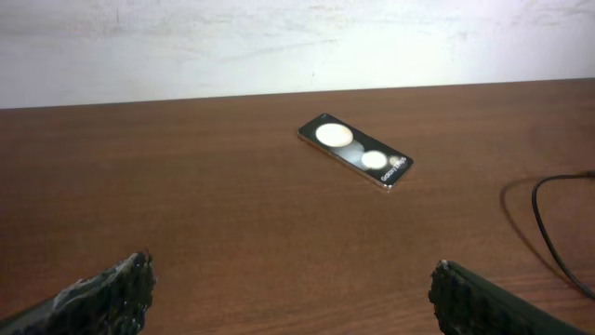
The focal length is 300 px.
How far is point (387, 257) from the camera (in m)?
0.32
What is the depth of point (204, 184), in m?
0.39
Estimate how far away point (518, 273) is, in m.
0.31
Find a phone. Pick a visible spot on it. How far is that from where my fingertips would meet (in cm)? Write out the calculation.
Where the fingertips would meet: at (295, 275), depth ≈ 9.5 cm
Phone: at (360, 152), depth ≈ 43.3 cm
Ahead = object depth - fingertip depth = 43.3 - 9.5 = 33.8 cm
Right of the fingertips ≈ 9.0 cm
Down from the fingertips ≈ -5.7 cm
Straight-line distance = √(ahead² + right² + down²) = √(33.8² + 9.0² + (-5.7)²) = 35.4 cm
